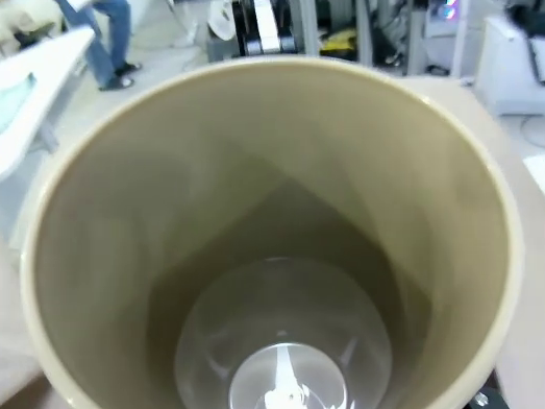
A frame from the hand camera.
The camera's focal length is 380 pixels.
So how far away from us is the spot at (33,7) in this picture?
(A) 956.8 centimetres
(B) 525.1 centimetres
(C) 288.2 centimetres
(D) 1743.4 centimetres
(C)
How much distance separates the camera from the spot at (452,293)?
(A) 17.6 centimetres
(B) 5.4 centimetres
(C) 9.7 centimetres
(C)
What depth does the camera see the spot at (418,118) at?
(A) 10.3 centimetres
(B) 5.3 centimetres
(A)
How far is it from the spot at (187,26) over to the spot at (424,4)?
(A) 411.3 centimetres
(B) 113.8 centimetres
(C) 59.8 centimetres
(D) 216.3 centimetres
(D)
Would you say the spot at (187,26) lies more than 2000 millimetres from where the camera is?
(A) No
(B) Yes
(B)
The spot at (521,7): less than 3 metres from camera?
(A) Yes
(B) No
(A)
